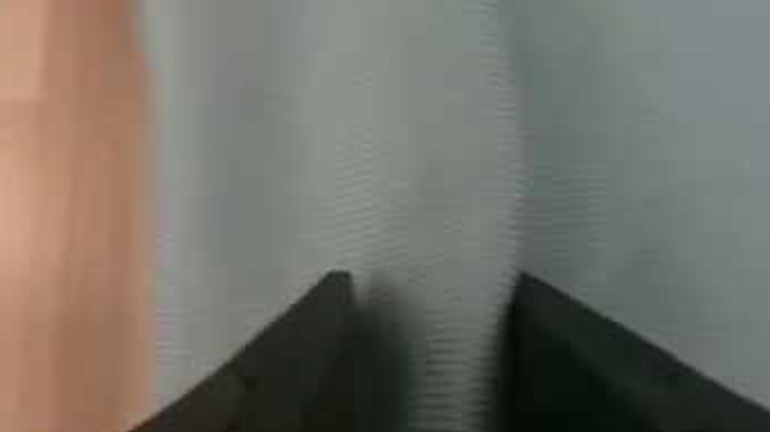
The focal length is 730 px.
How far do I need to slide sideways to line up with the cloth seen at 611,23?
That's 3.1 cm right.

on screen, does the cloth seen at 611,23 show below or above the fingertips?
In the photo, the cloth seen at 611,23 is above the fingertips.

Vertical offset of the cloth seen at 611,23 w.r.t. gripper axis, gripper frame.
Shift 3.7 cm up to line up.

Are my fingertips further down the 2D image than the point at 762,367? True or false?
False.

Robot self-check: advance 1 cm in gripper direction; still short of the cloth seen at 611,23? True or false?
true

